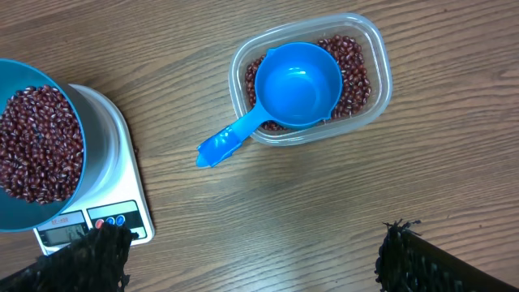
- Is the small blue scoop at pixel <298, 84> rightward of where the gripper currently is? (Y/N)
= Y
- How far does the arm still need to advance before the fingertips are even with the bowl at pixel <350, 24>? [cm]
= 21.9
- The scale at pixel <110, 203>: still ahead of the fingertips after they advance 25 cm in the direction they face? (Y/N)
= N
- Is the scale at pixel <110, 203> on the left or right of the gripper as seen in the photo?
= left
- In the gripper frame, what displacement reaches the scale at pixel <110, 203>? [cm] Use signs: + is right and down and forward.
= -18.9, 13.7, 20.0
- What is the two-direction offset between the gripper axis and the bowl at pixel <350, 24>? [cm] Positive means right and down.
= 9.3, -7.2
